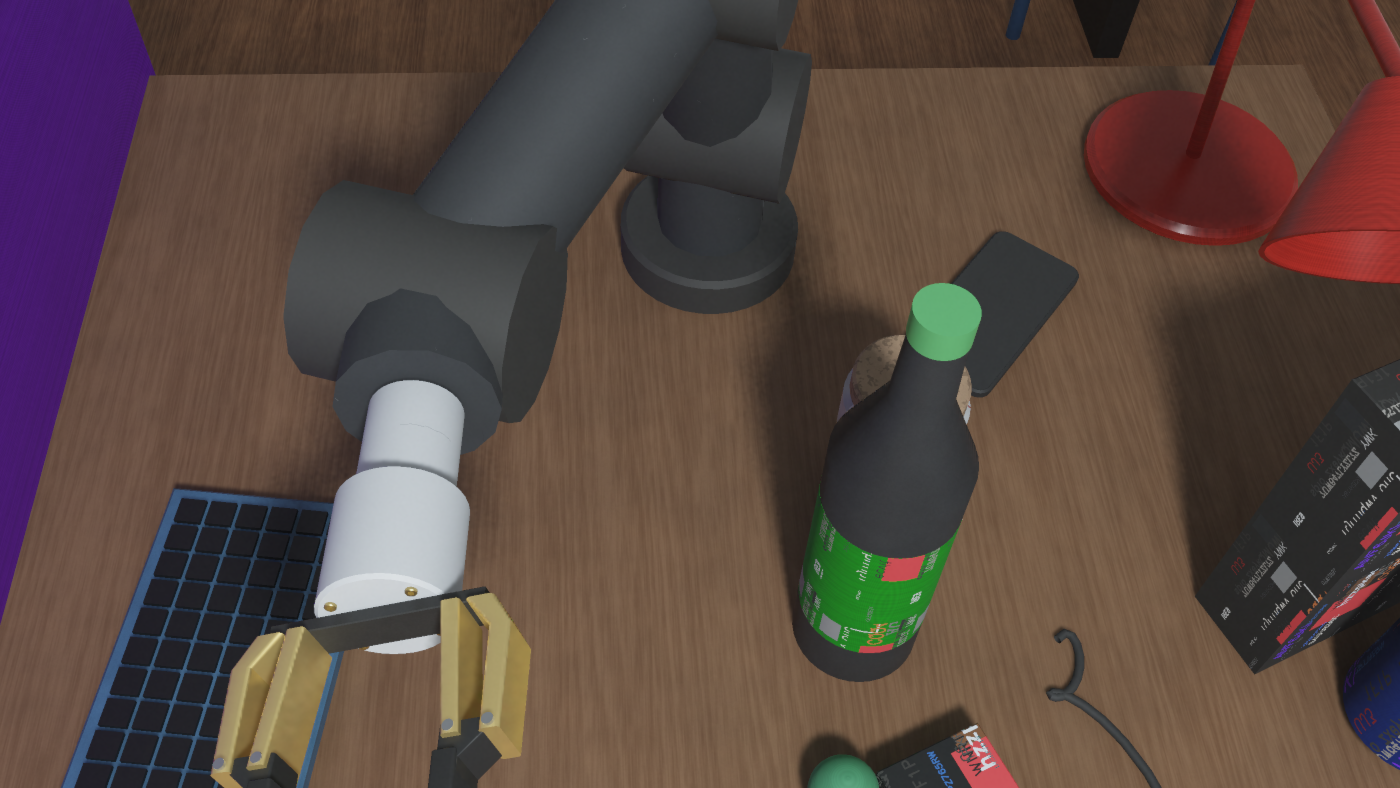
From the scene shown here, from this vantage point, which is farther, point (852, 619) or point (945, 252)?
point (945, 252)

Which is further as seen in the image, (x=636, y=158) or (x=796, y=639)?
(x=636, y=158)

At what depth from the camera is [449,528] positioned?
21.32 inches

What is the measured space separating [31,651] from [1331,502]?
0.735 metres

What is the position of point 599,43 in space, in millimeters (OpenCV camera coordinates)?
(-48, -168, 637)

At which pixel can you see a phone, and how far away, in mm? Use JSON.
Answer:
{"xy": [1010, 303], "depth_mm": 966}

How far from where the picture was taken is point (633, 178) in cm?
103.7

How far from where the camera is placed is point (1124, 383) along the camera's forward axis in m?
0.937

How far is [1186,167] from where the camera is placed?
3.422 ft

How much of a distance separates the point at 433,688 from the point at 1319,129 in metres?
0.838

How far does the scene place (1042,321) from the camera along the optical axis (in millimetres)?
957

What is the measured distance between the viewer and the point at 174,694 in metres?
0.759

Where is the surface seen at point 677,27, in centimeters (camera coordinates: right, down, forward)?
(-1.1, -17.9, 65.1)

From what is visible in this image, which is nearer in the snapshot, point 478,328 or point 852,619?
point 478,328

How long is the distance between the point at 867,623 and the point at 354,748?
300mm

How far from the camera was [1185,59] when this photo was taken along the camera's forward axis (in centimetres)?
256.6

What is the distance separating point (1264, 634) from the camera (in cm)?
78.6

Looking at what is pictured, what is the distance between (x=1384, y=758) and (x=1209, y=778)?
103 millimetres
